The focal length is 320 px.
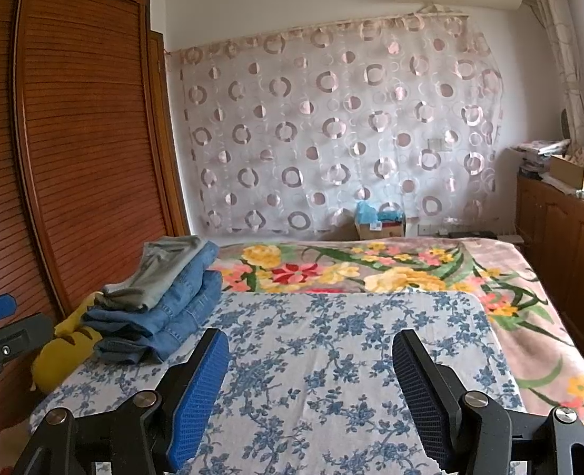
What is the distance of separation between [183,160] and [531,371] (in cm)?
253.5

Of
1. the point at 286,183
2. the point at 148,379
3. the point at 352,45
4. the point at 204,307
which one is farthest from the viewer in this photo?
the point at 286,183

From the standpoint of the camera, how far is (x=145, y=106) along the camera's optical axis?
1360mm

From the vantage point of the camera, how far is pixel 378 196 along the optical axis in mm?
2192

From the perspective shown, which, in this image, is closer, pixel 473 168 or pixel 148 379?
pixel 148 379

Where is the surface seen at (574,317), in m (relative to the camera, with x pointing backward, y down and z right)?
(-1.173, 0.369, 1.404)

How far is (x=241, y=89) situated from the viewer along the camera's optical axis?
2178mm

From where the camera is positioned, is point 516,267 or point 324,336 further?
point 516,267

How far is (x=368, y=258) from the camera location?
1391 millimetres

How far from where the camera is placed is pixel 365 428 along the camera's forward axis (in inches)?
12.44

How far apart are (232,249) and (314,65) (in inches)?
52.94

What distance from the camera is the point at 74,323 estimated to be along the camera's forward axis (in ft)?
2.412

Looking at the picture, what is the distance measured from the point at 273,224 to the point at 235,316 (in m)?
1.864

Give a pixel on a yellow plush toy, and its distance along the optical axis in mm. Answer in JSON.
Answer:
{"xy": [60, 354], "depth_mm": 638}

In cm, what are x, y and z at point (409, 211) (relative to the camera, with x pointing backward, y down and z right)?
(-215.1, -18.6, 79.7)

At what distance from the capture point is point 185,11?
6.832 feet

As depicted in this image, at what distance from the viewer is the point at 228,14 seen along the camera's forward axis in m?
2.021

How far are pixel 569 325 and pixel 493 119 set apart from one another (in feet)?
4.458
